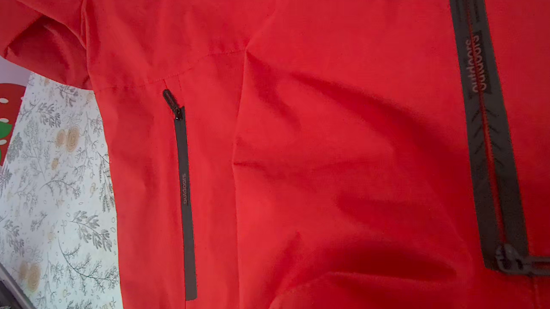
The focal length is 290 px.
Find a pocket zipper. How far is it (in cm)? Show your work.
Position in the image: (191, 287)
Endpoints: (173, 95), (195, 299)
Apparent size = √((195 − 173)² + (299 − 95)²) = 205 px
Real size ≈ 16.0 cm
Distance from the camera = focal length × real size ÷ apparent size = 290 × 16.0 ÷ 205 = 22.6 cm
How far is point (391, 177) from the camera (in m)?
0.142
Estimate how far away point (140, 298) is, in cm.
24.6
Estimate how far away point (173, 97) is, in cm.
25.2
